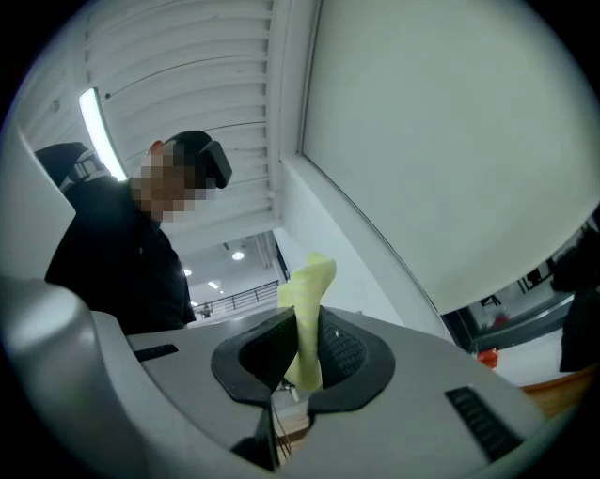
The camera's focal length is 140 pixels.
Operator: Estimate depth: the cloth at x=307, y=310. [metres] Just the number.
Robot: 0.093
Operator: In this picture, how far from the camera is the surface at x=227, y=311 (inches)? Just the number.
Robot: 242.7
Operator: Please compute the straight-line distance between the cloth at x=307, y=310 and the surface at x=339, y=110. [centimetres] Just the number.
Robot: 115.7
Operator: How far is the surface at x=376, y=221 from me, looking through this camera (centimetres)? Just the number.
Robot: 79.4
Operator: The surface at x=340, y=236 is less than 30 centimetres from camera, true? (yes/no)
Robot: No
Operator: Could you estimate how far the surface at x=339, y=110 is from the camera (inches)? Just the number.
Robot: 29.2
